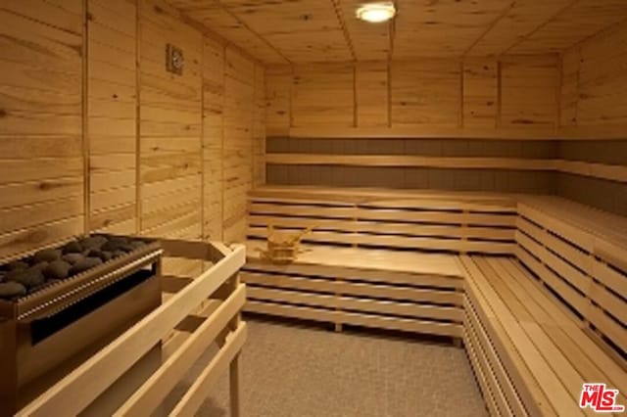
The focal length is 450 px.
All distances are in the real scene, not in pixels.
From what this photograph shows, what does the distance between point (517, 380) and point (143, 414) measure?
5.32 ft

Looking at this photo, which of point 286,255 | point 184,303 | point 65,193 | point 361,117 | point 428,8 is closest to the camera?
point 184,303

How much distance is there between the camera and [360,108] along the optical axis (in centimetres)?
505

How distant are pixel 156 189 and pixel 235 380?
1.39 m

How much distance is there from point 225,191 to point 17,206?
90.7 inches

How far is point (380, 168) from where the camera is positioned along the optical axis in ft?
17.0

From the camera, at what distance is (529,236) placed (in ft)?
12.4

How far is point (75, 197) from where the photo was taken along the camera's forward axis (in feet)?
7.61

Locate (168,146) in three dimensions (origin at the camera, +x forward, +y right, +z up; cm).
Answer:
(319, -101, 44)

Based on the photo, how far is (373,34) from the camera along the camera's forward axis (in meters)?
3.88

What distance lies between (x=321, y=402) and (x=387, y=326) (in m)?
1.09

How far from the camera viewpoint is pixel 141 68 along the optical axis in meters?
2.82

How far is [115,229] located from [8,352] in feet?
4.74

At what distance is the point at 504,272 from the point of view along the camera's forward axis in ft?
12.2

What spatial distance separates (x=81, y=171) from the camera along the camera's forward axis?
2350 mm

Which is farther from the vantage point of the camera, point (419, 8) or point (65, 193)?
point (419, 8)

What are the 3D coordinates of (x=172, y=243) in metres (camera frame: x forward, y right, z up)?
(2.47, -0.76, -0.19)

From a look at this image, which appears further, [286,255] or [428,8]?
[286,255]

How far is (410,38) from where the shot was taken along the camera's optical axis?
157 inches

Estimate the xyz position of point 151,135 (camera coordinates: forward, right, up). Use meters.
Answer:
(2.96, -1.06, 0.48)

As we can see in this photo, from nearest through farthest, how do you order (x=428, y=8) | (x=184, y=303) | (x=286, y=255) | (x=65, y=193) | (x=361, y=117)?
(x=184, y=303) < (x=65, y=193) < (x=428, y=8) < (x=286, y=255) < (x=361, y=117)

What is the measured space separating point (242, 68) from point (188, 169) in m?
1.56

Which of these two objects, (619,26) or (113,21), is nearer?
(113,21)
